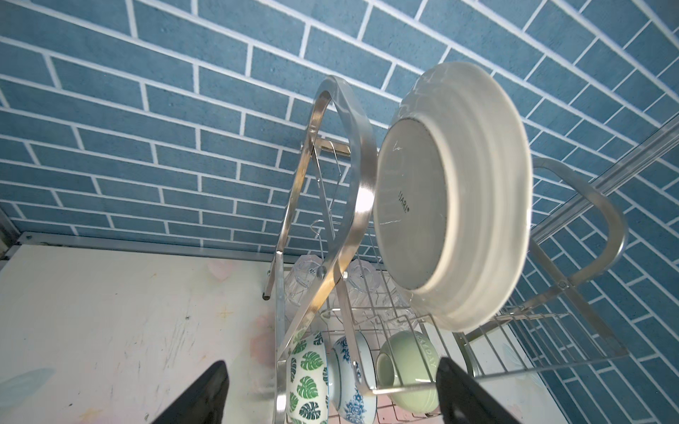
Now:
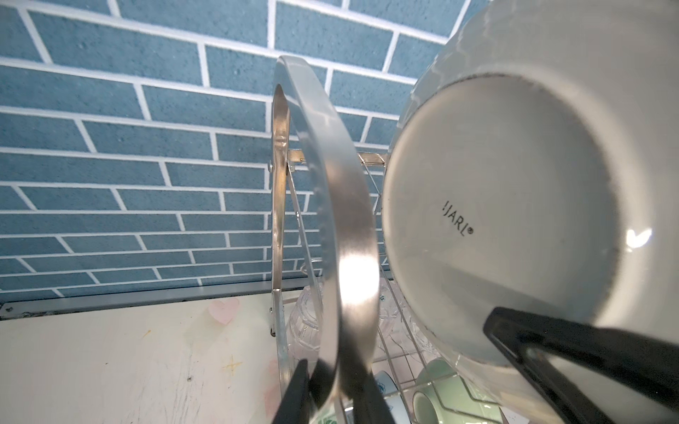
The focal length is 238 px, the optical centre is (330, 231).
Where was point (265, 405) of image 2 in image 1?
[250, 348]
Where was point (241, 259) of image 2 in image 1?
[243, 227]
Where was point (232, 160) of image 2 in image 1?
[254, 137]
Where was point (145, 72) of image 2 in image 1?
[204, 57]
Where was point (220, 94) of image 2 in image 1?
[256, 84]
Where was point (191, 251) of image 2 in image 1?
[201, 212]
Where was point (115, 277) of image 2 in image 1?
[130, 224]
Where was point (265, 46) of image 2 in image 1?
[297, 55]
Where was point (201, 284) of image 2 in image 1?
[202, 245]
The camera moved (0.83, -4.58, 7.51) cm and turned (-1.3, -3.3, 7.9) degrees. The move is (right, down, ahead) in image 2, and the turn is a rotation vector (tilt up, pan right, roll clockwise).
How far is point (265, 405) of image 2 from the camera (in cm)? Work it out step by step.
In image 1: (250, 348)
Lens distortion: small, but non-square pixels can throw off triangulation
Estimated depth ≈ 36.4 cm
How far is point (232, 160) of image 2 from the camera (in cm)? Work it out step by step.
In image 1: (254, 137)
Lens distortion: small
With the camera's turn undone = (254, 137) rotated by (1.3, 3.3, -7.9) degrees = (256, 143)
Parallax in x = 256 - 232 = 24 px
Pixels from centre = 256 - 330 = -74 px
Depth = (focal length × move right - pixels from centre × move ahead) / parallax = (238 × 0.83 - (-74) × 7.51) / 24 = (197.54 - (-555.74)) / 24 = 753.28 / 24 = 31.4 cm
